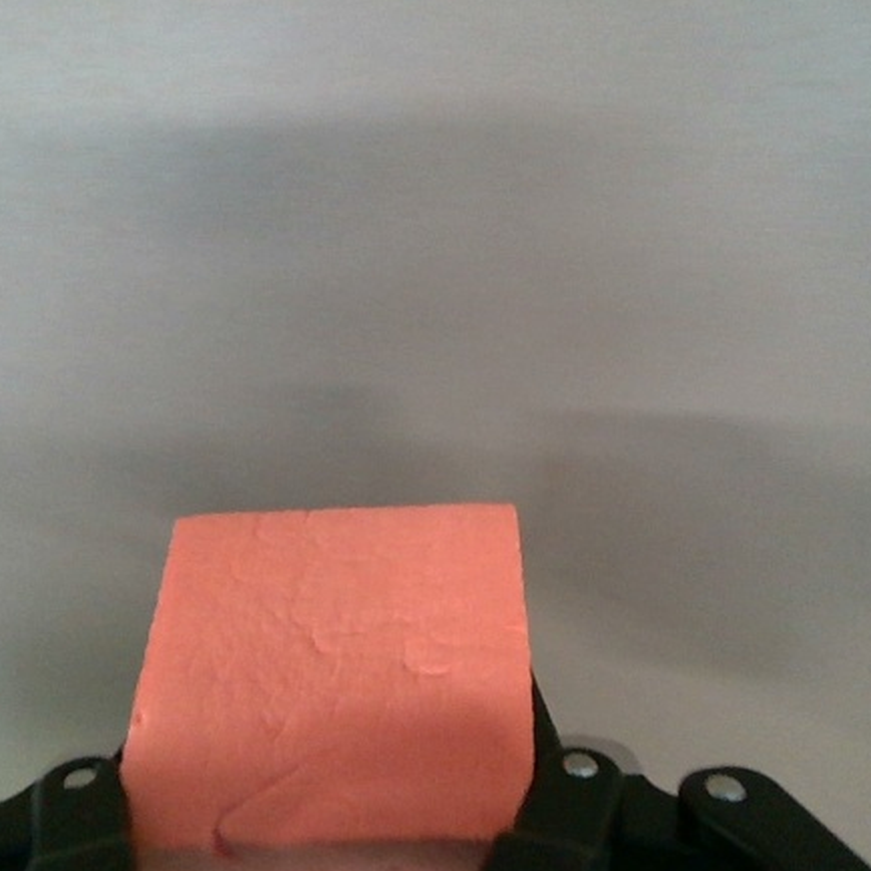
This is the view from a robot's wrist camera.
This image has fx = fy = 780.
The physical width of the small soft orange block comes out to 6 cm.
The distance between the lens and the small soft orange block is 13 cm.
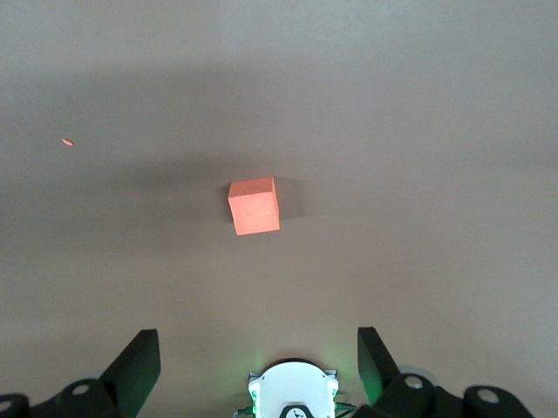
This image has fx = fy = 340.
The distance between the lens and the small soft orange block is 46 cm.
